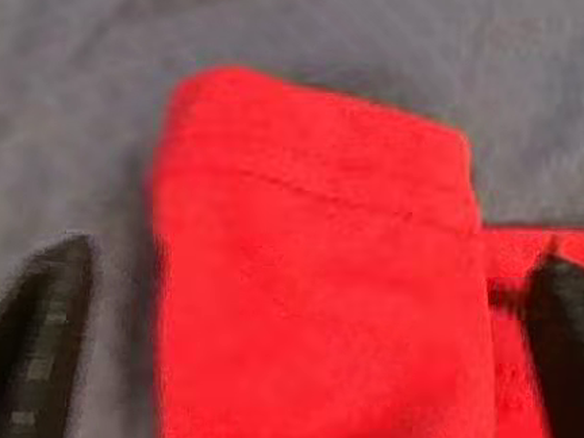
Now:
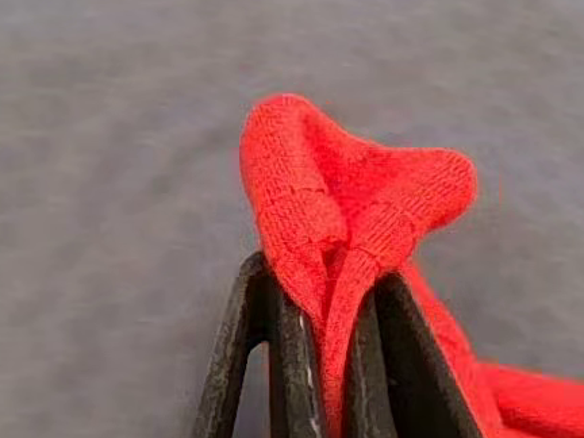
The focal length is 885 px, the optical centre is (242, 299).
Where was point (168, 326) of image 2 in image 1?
[102, 190]
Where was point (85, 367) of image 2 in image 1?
[32, 231]
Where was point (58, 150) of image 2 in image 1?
out of view
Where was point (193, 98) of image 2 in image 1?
out of view
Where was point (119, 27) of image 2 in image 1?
out of view
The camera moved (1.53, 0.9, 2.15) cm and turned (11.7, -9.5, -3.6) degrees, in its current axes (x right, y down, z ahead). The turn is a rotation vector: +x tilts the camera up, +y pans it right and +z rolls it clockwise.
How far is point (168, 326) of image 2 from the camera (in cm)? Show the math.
In image 1: (102, 190)
Lens distortion: small
Corrected for the turn = (102, 190) rotated by (-11.7, 9.5, 3.6) degrees = (252, 368)
Disparity in x = 252 - 168 = 84 px
Pixels from centre = 252 - 242 = 10 px
Depth = (focal length × move right - pixels from centre × move ahead) / disparity = (885 × 1.53 - 10 × 2.15) / 84 = (1354.05 - 21.5) / 84 = 1332.55 / 84 = 15.9 cm
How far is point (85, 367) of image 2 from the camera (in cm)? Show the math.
In image 1: (32, 231)
Lens distortion: small
Corrected for the turn = (32, 231) rotated by (-11.7, 9.5, 3.6) degrees = (181, 404)
Disparity in x = 181 - 85 = 96 px
Pixels from centre = 181 - 242 = -61 px
Depth = (focal length × move right - pixels from centre × move ahead) / disparity = (885 × 1.53 - (-61) × 2.15) / 96 = (1354.05 - (-131.15)) / 96 = 1485.2 / 96 = 15.5 cm
